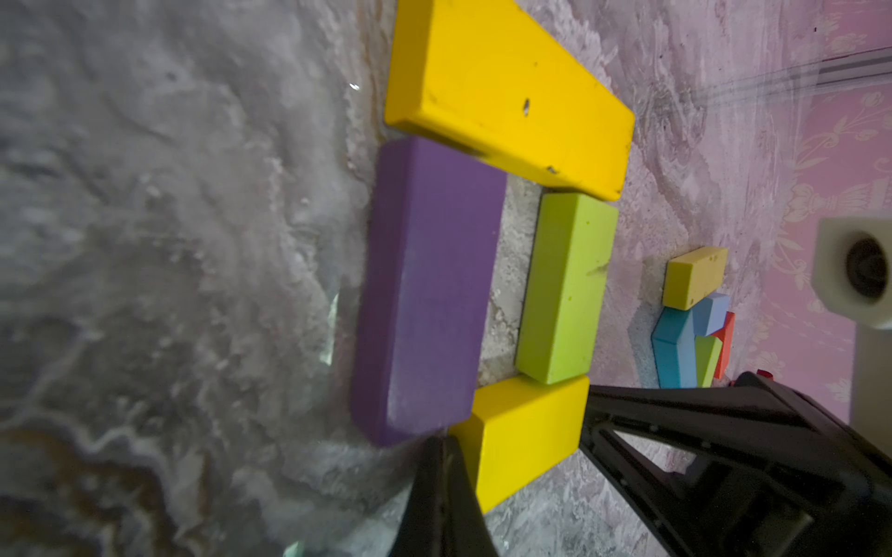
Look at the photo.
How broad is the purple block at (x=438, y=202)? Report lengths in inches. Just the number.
1.2

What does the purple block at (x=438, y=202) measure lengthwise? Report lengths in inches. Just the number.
2.4

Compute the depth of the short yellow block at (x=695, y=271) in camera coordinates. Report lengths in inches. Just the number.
7.8

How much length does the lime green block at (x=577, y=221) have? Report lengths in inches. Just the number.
2.3

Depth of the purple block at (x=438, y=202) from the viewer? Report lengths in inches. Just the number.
2.6

